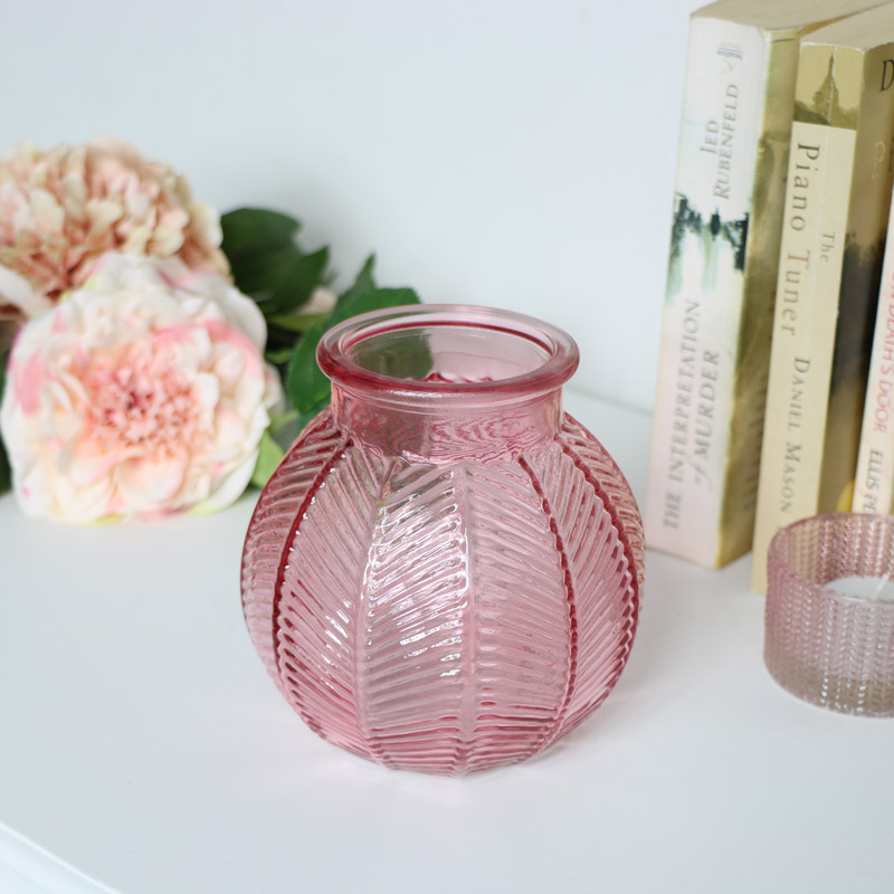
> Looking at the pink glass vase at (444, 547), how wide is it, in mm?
Around 149 millimeters, I'd say.
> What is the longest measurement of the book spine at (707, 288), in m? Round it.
Around 0.21 meters long.
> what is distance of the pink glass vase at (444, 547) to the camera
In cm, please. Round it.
58 centimeters or so.
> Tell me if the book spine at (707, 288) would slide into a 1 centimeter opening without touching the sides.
No.
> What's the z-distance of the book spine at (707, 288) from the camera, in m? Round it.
Roughly 0.71 meters from the viewpoint.
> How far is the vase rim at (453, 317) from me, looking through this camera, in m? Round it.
I'd say 0.64 meters.
